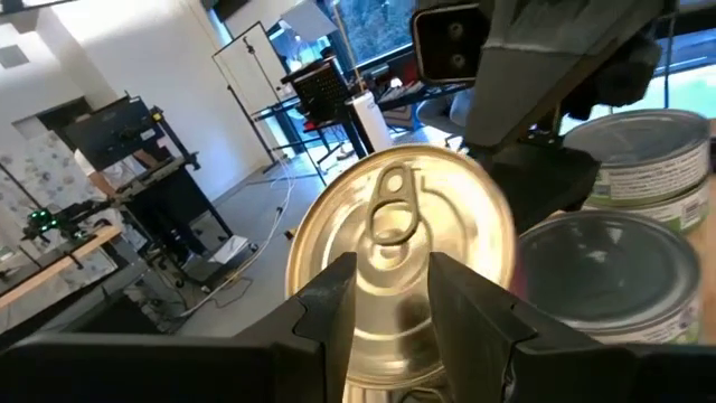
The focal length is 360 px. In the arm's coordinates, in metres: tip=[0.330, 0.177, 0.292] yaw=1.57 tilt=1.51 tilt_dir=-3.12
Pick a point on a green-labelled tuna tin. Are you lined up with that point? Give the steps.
Green-labelled tuna tin: pixel (647, 143)
Going straight down, the gripper lands at: (416, 311)
Error right in the image ≈ 0.163 m
Error up in the image ≈ 0.139 m
Image right, in the arm's axes = (cos(yaw), sin(yaw)) = (cos(1.57), sin(1.57)) = (0.001, 1.000)
Image up, in the arm's axes = (-sin(yaw), cos(yaw)) = (-1.000, 0.001)
Move = error right × image right + error up × image up = 0.163 × (0.001, 1.000) + 0.139 × (-1.000, 0.001) = (-0.139, 0.163) m
Goal = tip + move = (0.330, 0.177) + (-0.139, 0.163) = (0.191, 0.340) m
Length of the move = √((-0.139)² + 0.163²) = 0.214 m
Lined up (within 0.02 m)? 0.214 ≥ 0.02, so no
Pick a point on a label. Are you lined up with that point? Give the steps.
Label: pixel (650, 180)
Going straight down, the gripper lands at: (416, 311)
Error right in the image ≈ 0.149 m
Error up in the image ≈ 0.120 m
Image right, in the arm's axes = (cos(yaw), sin(yaw)) = (cos(1.57), sin(1.57)) = (0.001, 1.000)
Image up, in the arm's axes = (-sin(yaw), cos(yaw)) = (-1.000, 0.001)
Move = error right × image right + error up × image up = 0.149 × (0.001, 1.000) + 0.120 × (-1.000, 0.001) = (-0.120, 0.149) m
Goal = tip + move = (0.330, 0.177) + (-0.120, 0.149) = (0.210, 0.326) m
Length of the move = √((-0.120)² + 0.149²) = 0.191 m
Lined up (within 0.02 m)? 0.191 ≥ 0.02, so no
